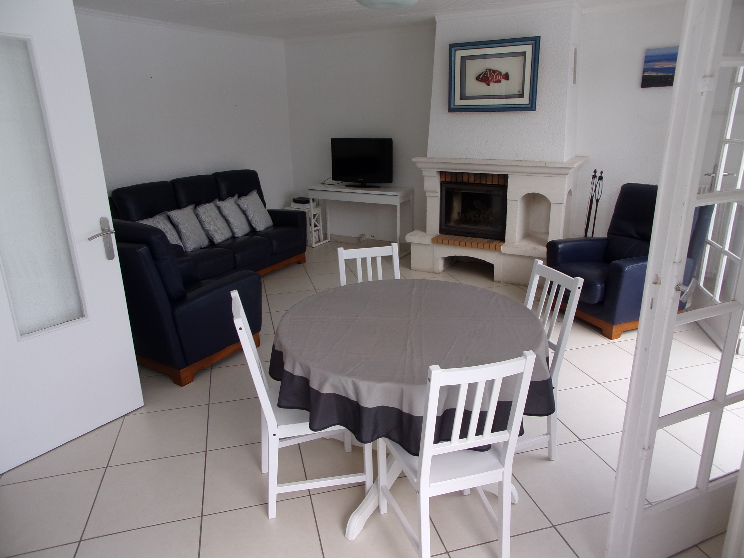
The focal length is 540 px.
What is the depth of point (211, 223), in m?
5.092
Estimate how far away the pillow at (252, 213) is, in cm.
565.3
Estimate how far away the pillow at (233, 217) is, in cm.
541.0
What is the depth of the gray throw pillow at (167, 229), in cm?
467.3
